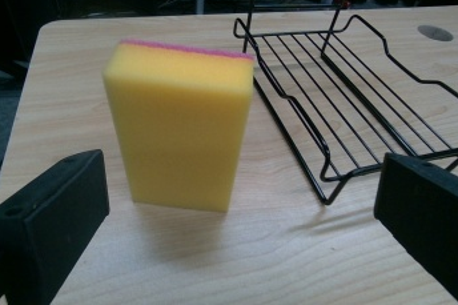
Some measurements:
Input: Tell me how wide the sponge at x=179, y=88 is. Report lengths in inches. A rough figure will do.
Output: 3 in
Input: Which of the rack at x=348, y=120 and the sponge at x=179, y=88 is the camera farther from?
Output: the rack
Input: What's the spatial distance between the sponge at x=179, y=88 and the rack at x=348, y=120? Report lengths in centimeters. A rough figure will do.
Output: 22 cm
